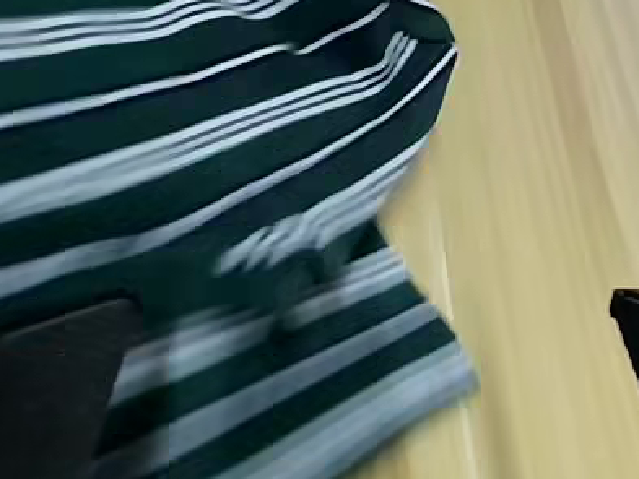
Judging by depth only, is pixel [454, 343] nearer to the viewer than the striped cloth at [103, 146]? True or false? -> False.
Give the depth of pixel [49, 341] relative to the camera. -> I'd estimate 7.3 centimeters.
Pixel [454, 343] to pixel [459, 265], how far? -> My estimate is 3.2 centimeters.
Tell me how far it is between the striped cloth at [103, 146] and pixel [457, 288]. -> Just about 12.2 centimeters.
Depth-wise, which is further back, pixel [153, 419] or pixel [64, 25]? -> My answer is pixel [64, 25].
